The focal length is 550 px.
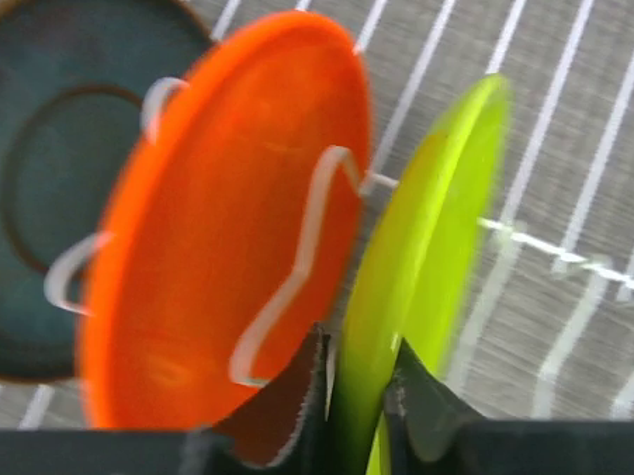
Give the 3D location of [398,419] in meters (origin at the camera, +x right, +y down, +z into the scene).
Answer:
(0.013, 0.028, 0.083)

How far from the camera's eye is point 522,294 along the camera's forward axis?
0.248 metres

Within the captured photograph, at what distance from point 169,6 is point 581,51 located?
0.631 ft

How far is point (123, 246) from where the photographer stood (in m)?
0.120

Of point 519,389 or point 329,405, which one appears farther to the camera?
point 519,389

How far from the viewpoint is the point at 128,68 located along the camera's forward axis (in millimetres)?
196

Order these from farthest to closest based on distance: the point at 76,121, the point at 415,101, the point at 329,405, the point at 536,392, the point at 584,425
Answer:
the point at 415,101, the point at 536,392, the point at 76,121, the point at 329,405, the point at 584,425

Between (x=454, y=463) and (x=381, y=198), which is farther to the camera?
(x=381, y=198)

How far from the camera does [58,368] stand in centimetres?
19.0

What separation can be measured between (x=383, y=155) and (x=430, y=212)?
0.504 feet

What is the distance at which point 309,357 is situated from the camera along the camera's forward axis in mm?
116

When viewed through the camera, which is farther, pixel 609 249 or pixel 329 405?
pixel 609 249

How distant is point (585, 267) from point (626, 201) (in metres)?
0.039

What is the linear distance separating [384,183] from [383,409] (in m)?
0.170

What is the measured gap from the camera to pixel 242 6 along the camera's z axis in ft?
0.914

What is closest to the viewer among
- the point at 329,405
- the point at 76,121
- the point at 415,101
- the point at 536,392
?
the point at 329,405

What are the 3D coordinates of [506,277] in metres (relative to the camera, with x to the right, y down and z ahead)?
(0.089, 0.019, 0.250)

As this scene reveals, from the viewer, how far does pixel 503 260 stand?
25.2 centimetres

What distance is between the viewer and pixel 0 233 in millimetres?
174

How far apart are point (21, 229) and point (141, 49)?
7.2 centimetres

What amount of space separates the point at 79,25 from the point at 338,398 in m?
0.141

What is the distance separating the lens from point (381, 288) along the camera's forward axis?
0.362 ft

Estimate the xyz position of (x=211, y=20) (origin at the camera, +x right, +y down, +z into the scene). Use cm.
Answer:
(-5.0, -10.4, 27.7)
